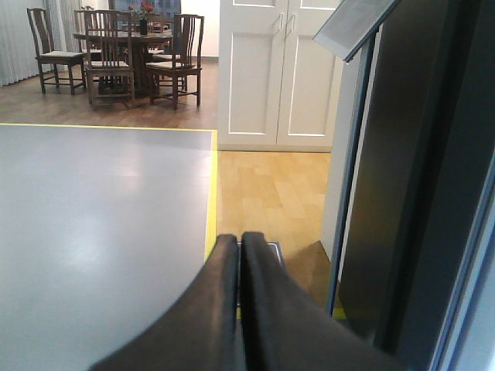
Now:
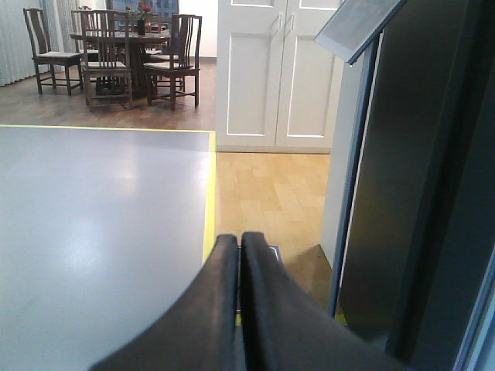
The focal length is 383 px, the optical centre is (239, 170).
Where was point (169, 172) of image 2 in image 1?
[171, 170]
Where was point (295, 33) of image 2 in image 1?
[296, 33]
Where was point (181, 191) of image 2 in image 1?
[183, 189]
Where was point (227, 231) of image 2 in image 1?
[228, 229]
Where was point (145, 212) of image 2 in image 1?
[147, 210]
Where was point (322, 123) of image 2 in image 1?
[323, 122]
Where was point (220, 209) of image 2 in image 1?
[221, 206]
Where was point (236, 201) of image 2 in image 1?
[237, 199]
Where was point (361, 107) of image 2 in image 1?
[358, 104]
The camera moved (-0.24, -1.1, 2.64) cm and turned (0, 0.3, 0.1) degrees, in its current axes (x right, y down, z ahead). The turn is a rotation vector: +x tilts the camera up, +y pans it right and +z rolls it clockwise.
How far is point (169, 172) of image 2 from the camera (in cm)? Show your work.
In image 1: (171, 170)
Lens distortion: small
Corrected for the turn = (171, 170) rotated by (0, -0.3, -0.1) degrees = (169, 170)
Shift in y = 170 - 172 = -2 px, too small to triangulate
Estimated depth ≈ 276.1 cm
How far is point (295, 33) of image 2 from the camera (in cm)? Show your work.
In image 1: (296, 33)
Lens distortion: small
Corrected for the turn = (296, 33) rotated by (0, -0.3, -0.1) degrees = (294, 33)
Shift in x = 294 - 295 = -1 px, too small to triangulate
Estimated depth ≈ 283.2 cm
